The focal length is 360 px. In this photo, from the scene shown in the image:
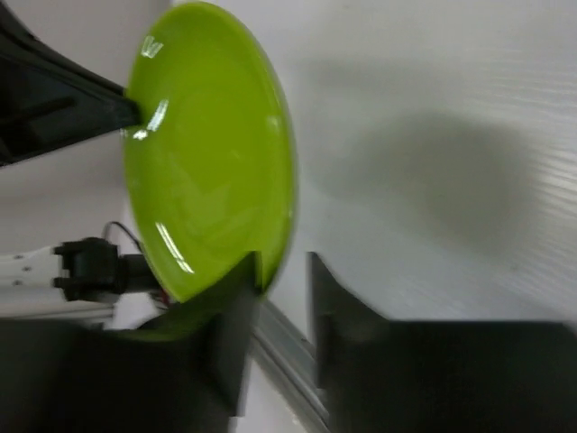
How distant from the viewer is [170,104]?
0.20 metres

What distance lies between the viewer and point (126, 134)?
0.22 m

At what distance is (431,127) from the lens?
0.23 metres

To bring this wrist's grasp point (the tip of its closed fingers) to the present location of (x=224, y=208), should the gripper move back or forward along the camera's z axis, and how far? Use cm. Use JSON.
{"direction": "forward", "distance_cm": 3.1}

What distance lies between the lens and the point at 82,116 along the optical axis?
0.21 m

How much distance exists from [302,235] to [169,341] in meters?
0.27

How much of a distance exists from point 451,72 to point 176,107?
170 millimetres

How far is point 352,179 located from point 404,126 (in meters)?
0.06

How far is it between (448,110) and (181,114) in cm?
16.2

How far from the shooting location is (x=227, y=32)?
0.15 m

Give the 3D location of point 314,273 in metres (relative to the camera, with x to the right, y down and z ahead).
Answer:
(0.006, 0.020, 0.116)

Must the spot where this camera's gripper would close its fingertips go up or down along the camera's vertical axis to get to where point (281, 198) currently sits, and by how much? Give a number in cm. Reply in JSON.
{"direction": "up", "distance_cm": 2.5}

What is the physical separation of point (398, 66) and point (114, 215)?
0.73 meters

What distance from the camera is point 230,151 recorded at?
172mm

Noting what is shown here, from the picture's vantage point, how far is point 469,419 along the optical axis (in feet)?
0.09

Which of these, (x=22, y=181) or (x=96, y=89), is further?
(x=22, y=181)

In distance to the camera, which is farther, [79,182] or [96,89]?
[79,182]

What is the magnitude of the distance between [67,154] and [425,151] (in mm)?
717

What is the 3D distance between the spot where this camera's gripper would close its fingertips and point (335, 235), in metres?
0.15

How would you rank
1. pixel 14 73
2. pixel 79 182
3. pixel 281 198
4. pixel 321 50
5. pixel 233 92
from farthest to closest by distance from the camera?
1. pixel 79 182
2. pixel 321 50
3. pixel 14 73
4. pixel 233 92
5. pixel 281 198

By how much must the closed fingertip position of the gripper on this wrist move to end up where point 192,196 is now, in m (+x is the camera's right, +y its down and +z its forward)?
(-0.054, -0.029, 0.053)

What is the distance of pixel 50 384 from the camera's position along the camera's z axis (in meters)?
0.03

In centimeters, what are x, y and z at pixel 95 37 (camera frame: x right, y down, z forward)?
(-37.6, -32.9, 65.3)

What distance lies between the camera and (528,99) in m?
0.19

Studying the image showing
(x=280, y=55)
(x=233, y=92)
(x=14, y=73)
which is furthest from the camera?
(x=280, y=55)

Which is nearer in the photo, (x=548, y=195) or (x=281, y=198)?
(x=281, y=198)

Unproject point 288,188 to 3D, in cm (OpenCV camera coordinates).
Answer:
(-0.3, -1.0, 13.2)
